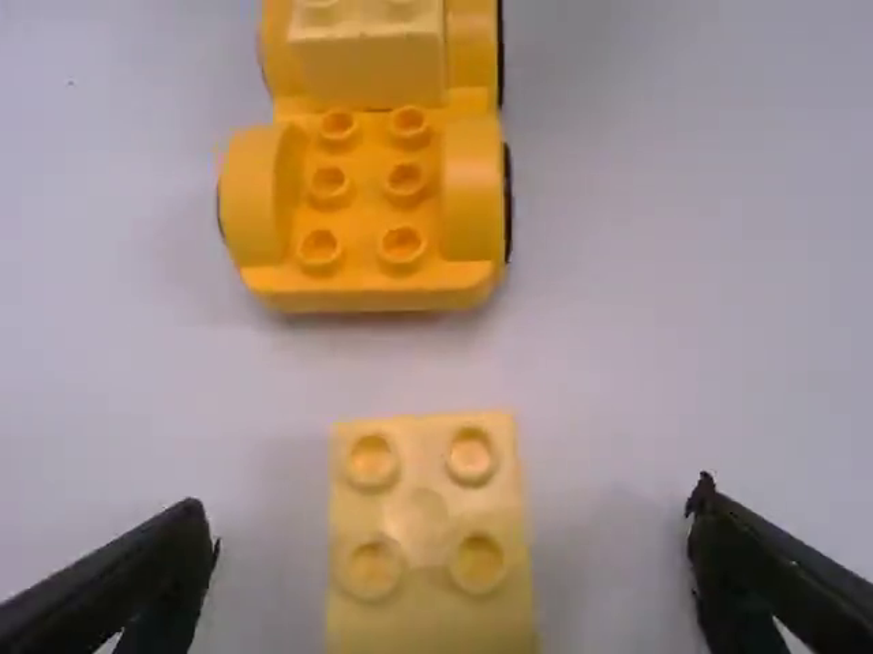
- gripper left or right of the pale yellow block at x=364, y=53?
1) left
2) right
- 2)
- With respect to the picture, does the pale yellow block at x=364, y=53 head down or up to reach the boxy yellow plastic block at x=428, y=530?
1) up
2) down
- 2)
